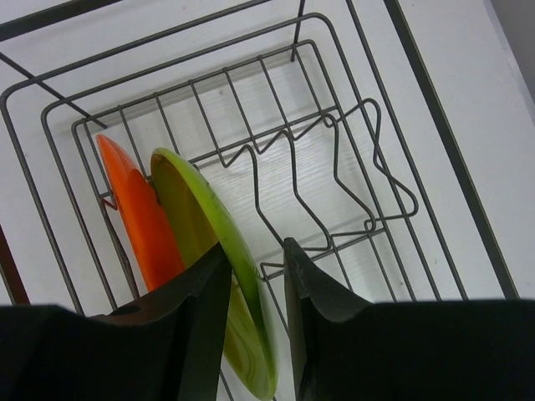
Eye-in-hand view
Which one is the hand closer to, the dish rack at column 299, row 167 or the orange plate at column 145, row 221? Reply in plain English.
The closer one is the orange plate.
